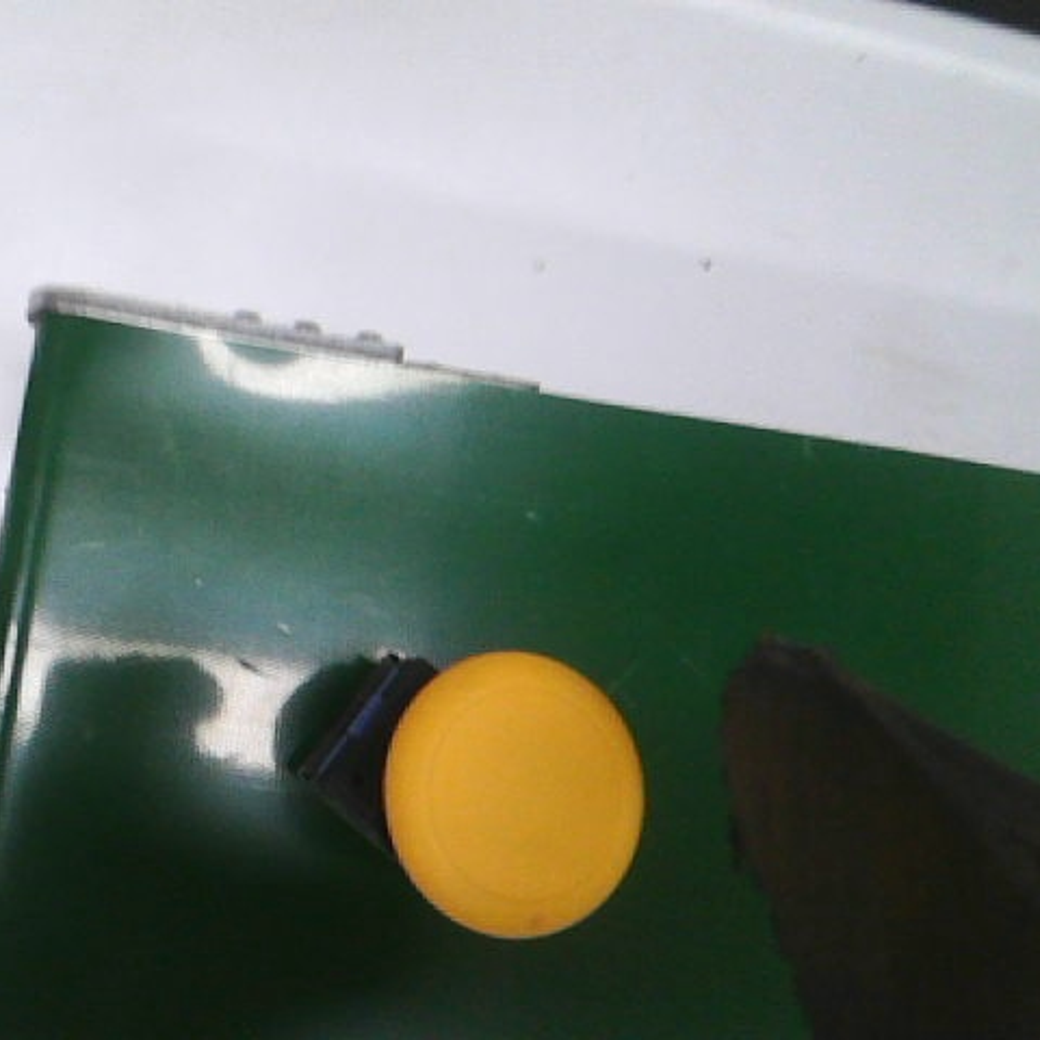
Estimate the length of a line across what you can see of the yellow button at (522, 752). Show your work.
Physical size ≈ 4.1 cm
Edge pixels: (406, 874), (591, 681)
Apparent size = √((591 - 406)² + (874 - 681)²) = 267 px
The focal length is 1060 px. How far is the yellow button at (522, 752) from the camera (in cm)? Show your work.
Depth = focal length × physical size / apparent size = 1060 × 4.1 / 267 = 16.3 cm
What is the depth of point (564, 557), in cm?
23.5
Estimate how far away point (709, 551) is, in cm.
24.1
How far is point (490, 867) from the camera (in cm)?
15.4
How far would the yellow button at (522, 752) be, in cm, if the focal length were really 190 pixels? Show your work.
Depth = focal length × physical size / apparent size = 190 × 4.1 / 267 = 2.9 cm
